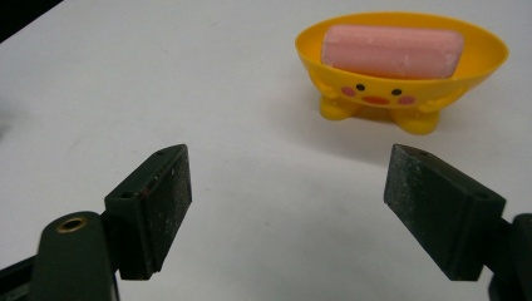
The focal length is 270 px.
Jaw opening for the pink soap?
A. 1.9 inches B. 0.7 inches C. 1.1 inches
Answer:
C
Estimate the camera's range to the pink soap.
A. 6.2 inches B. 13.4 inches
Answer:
A
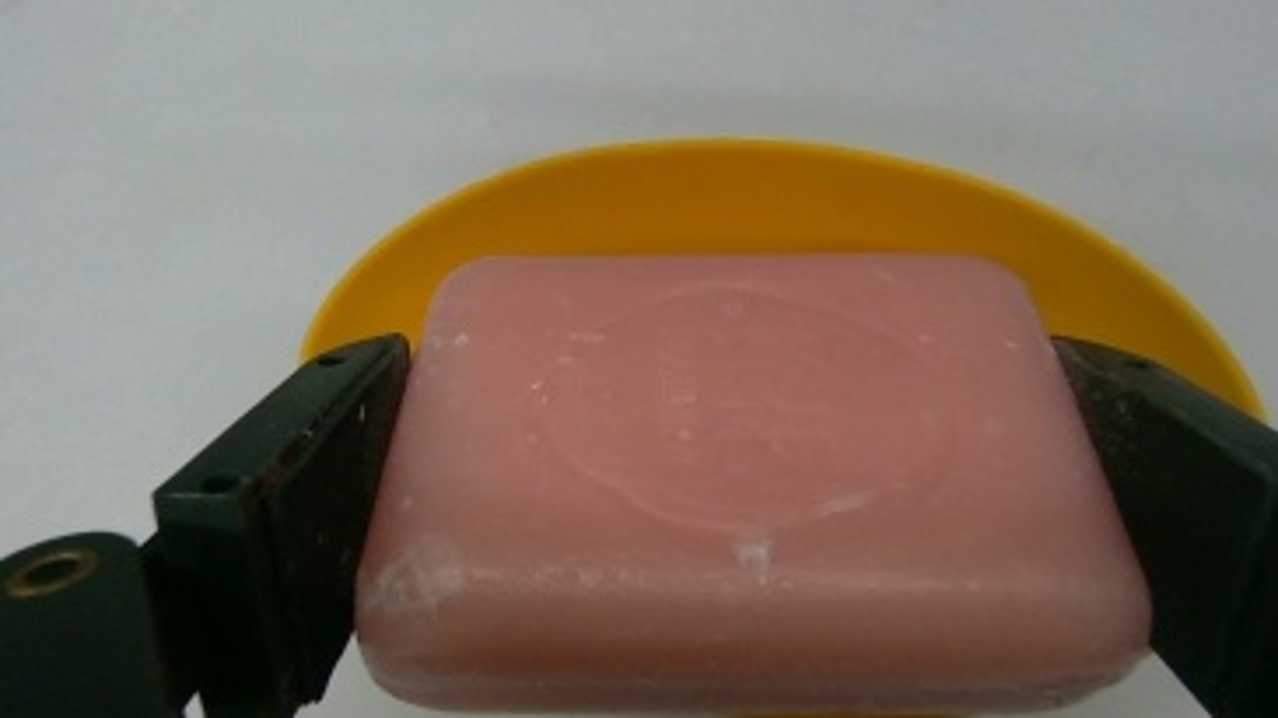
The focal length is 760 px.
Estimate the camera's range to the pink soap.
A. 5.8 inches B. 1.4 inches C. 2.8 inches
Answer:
C
